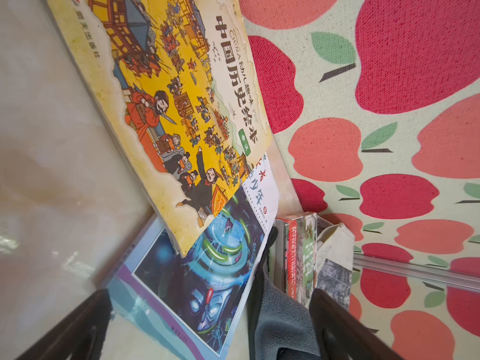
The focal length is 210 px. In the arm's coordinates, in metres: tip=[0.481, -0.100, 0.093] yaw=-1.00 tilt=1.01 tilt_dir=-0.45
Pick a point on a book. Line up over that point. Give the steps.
Book: pixel (181, 297)
Spot straight below the gripper: (124, 261)
Offset right in the picture ≈ 0.055 m
Offset up in the picture ≈ -0.046 m
Picture right, in the arm's axes = (cos(yaw), sin(yaw)) = (cos(-1.00), sin(-1.00)) = (0.540, -0.841)
Picture up, in the arm's axes = (-sin(yaw), cos(yaw)) = (0.841, 0.540)
Move = offset right × picture right + offset up × picture up = 0.055 × (0.540, -0.841) + (-0.046) × (0.841, 0.540) = (-0.009, -0.071) m
New position = tip + move = (0.481, -0.100) + (-0.009, -0.071) = (0.472, -0.171) m
Distance to move = √((-0.009)² + (-0.071)²) = 0.072 m
Lined up before the move (within 0.02 m)? 0.072 ≥ 0.02, so no
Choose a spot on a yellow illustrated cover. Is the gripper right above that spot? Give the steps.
Yellow illustrated cover: pixel (163, 57)
Spot straight below the gripper: (124, 261)
Offset right in the picture ≈ 0.034 m
Offset up in the picture ≈ 0.142 m
Picture right, in the arm's axes = (cos(yaw), sin(yaw)) = (cos(-1.00), sin(-1.00)) = (0.540, -0.841)
Picture up, in the arm's axes = (-sin(yaw), cos(yaw)) = (0.841, 0.540)
Move = offset right × picture right + offset up × picture up = 0.034 × (0.540, -0.841) + 0.142 × (0.841, 0.540) = (0.138, 0.048) m
New position = tip + move = (0.481, -0.100) + (0.138, 0.048) = (0.619, -0.052) m
Distance to move = √(0.138² + 0.048²) = 0.146 m
Lined up (within 0.02 m)? 0.146 ≥ 0.02, so no
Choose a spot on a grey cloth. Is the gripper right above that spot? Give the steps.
Grey cloth: pixel (284, 337)
Spot straight below the gripper: (124, 261)
Offset right in the picture ≈ 0.215 m
Offset up in the picture ≈ -0.154 m
Picture right, in the arm's axes = (cos(yaw), sin(yaw)) = (cos(-1.00), sin(-1.00)) = (0.540, -0.841)
Picture up, in the arm's axes = (-sin(yaw), cos(yaw)) = (0.841, 0.540)
Move = offset right × picture right + offset up × picture up = 0.215 × (0.540, -0.841) + (-0.154) × (0.841, 0.540) = (-0.013, -0.264) m
New position = tip + move = (0.481, -0.100) + (-0.013, -0.264) = (0.468, -0.364) m
Distance to move = √((-0.013)² + (-0.264)²) = 0.264 m
Lined up (within 0.02 m)? 0.264 ≥ 0.02, so no
